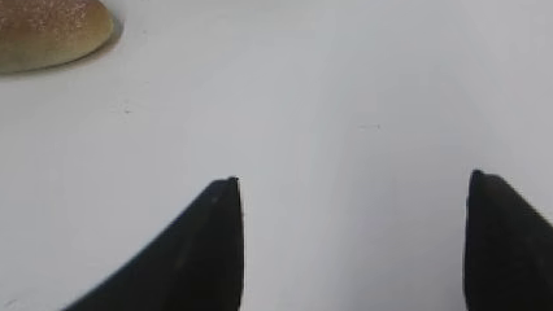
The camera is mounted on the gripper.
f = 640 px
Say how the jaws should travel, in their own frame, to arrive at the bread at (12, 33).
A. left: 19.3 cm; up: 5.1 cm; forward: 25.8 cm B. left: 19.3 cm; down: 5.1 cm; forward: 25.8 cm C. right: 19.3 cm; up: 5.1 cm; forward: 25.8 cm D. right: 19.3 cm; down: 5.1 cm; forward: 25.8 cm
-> B. left: 19.3 cm; down: 5.1 cm; forward: 25.8 cm
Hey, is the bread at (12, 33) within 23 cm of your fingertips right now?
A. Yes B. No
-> B. No
